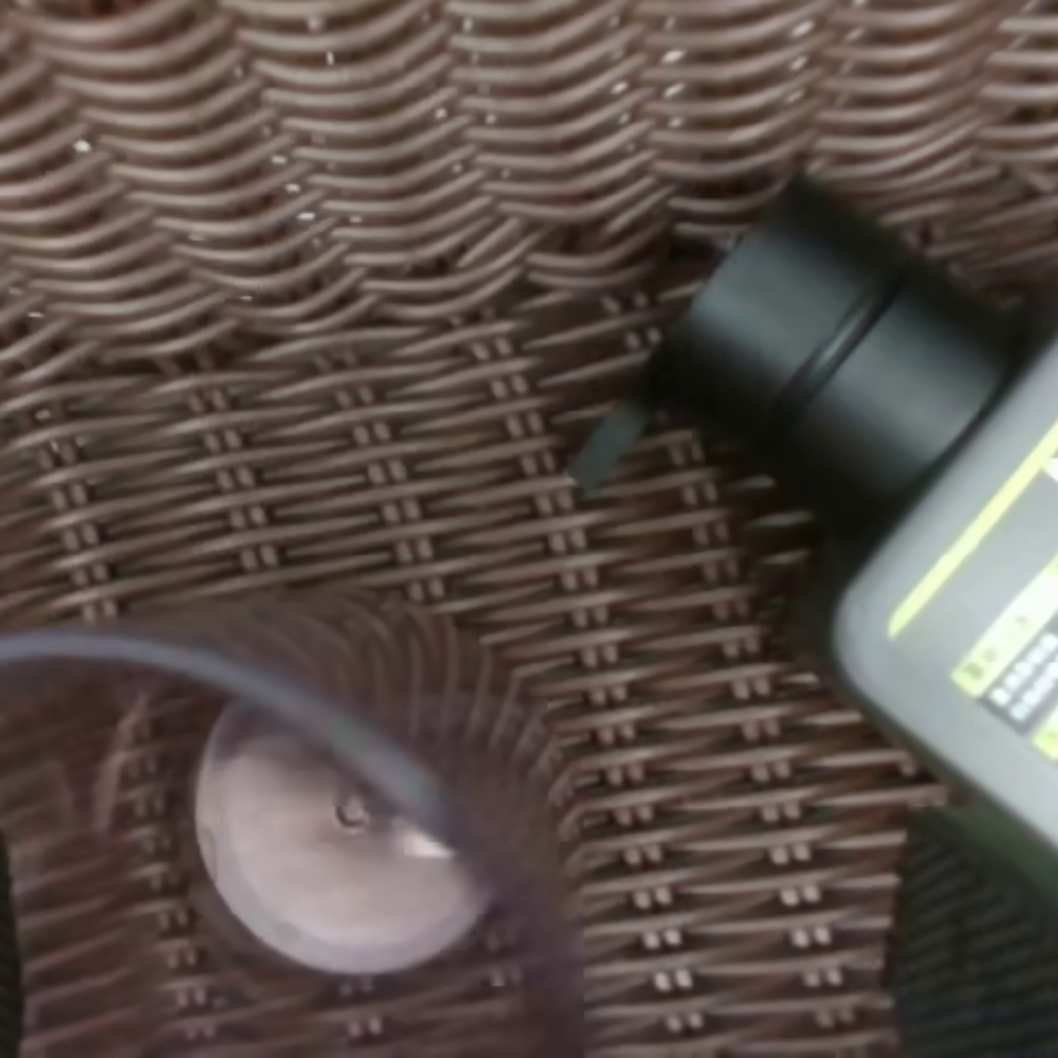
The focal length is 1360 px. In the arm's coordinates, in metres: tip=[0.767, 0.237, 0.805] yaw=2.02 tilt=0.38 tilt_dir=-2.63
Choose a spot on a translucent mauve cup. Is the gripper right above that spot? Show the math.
Translucent mauve cup: at (338, 830)
Going straight down, the gripper lands at: (449, 723)
Offset right in the image ≈ -0.016 m
Offset up in the image ≈ -0.015 m
Image right, in the arm's axes = (cos(yaw), sin(yaw)) = (cos(2.02), sin(2.02)) = (-0.434, 0.901)
Image up, in the arm's axes = (-sin(yaw), cos(yaw)) = (-0.901, -0.434)
Move = offset right · image right + offset up · image up = -0.016 · (-0.434, 0.901) + (-0.015) · (-0.901, -0.434) = (0.020, -0.008) m
Target = tip + move = (0.767, 0.237) + (0.020, -0.008) = (0.787, 0.229) m
Length of the move = √(0.020² + (-0.008)²) = 0.022 m
Lined up (within 0.02 m)? 0.022 ≥ 0.02, so no
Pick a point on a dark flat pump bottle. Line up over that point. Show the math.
Dark flat pump bottle: at (998, 587)
Going straight down, the gripper lands at: (449, 723)
Offset right in the image ≈ 0.058 m
Offset up in the image ≈ 0.023 m
Image right, in the arm's axes = (cos(yaw), sin(yaw)) = (cos(2.02), sin(2.02)) = (-0.434, 0.901)
Image up, in the arm's axes = (-sin(yaw), cos(yaw)) = (-0.901, -0.434)
Move = offset right · image right + offset up · image up = 0.058 · (-0.434, 0.901) + 0.023 · (-0.901, -0.434) = (-0.046, 0.042) m
Target = tip + move = (0.767, 0.237) + (-0.046, 0.042) = (0.721, 0.279) m
Length of the move = √((-0.046)² + 0.042²) = 0.062 m
Lined up already (within 0.02 m)? 0.062 ≥ 0.02, so no
